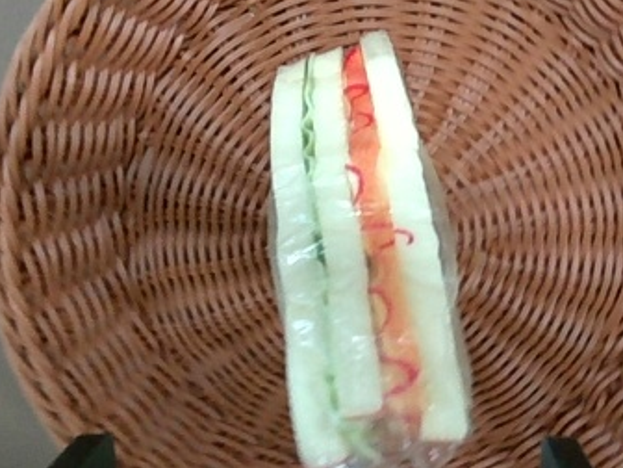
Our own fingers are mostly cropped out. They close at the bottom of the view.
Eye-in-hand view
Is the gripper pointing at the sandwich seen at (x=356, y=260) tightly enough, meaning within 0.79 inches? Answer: No
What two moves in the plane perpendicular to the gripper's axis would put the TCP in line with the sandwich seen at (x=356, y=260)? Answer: 0.1 inches right / 1.2 inches up
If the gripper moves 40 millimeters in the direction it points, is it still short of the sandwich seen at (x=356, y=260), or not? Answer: Yes
